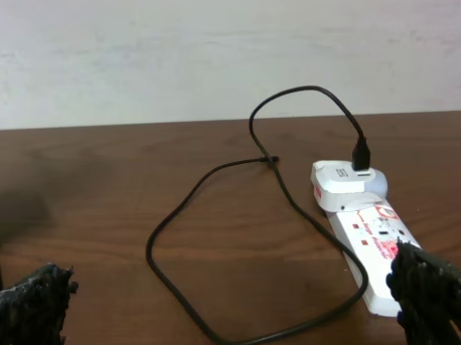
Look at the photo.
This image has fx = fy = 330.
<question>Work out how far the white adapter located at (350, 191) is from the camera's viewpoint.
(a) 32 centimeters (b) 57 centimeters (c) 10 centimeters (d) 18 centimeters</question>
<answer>a</answer>
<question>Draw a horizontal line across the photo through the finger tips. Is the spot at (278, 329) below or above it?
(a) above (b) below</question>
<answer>b</answer>
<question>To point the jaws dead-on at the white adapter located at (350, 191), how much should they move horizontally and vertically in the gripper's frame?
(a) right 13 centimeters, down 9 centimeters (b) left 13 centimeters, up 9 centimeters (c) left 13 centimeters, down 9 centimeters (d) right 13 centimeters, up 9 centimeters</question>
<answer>a</answer>
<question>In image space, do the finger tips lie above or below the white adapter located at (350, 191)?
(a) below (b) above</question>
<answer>a</answer>
